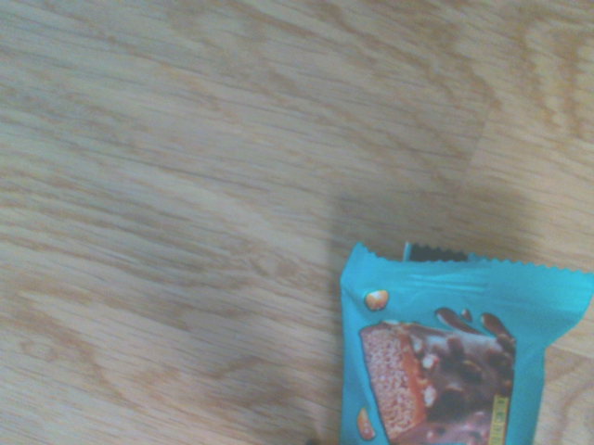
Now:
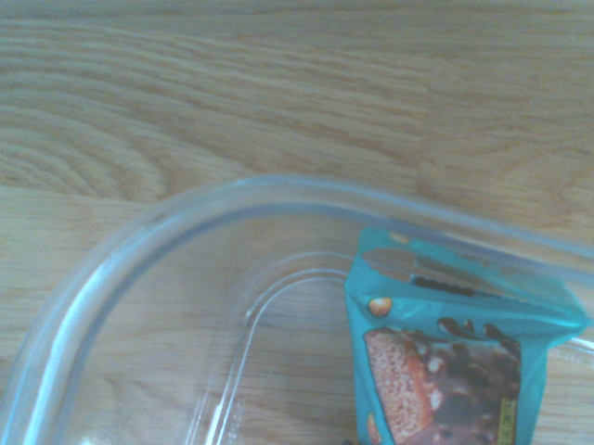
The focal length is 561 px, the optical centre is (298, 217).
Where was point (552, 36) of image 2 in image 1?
out of view
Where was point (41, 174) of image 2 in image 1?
out of view
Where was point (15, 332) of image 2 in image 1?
out of view
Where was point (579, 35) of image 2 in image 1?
out of view
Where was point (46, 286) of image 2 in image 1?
out of view
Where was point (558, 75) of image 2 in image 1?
out of view
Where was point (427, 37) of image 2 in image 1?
out of view
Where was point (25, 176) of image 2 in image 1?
out of view
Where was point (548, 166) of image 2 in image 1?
out of view
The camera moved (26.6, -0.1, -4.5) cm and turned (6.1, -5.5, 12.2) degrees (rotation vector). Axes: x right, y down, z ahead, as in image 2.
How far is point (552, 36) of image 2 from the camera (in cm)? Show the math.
Same point in image 1: out of view, so can't triangulate
Depth by eye ≈ 16.1 cm
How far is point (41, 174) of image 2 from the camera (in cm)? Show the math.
Same point in image 1: out of view, so can't triangulate
Depth by eye ≈ 17.1 cm
